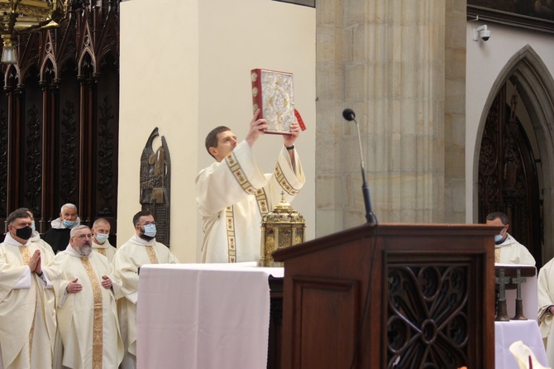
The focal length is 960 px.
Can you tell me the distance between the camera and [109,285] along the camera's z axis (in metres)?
8.87

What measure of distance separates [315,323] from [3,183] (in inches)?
393

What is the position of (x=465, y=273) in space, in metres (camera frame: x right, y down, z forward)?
(0.68, 0.32, 3.49)

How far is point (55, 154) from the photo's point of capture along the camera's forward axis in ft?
38.7

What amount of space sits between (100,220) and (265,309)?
5.68 meters

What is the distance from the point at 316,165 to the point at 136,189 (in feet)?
6.31

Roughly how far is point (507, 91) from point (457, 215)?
110 inches

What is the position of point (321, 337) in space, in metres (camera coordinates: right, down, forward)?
(0.16, 0.54, 3.41)

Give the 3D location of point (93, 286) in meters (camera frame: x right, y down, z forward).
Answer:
(-1.69, 0.94, 8.90)

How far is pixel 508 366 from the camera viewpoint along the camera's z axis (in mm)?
5090

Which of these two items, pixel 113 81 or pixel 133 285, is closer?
pixel 133 285

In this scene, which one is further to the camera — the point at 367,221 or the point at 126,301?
the point at 126,301

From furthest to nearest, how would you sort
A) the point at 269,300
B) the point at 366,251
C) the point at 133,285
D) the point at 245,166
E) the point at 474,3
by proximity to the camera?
1. the point at 474,3
2. the point at 133,285
3. the point at 245,166
4. the point at 269,300
5. the point at 366,251

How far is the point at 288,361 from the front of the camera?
141 inches

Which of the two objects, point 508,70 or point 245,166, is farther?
point 508,70

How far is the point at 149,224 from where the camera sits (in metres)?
9.09

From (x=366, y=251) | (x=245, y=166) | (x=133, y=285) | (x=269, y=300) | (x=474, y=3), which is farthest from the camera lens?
(x=474, y=3)

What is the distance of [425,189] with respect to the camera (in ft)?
30.7

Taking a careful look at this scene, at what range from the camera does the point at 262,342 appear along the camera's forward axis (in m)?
4.18

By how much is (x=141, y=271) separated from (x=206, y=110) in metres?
4.51

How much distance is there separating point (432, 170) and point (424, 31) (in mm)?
1362

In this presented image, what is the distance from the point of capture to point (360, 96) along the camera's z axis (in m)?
9.57

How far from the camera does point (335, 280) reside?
332 centimetres
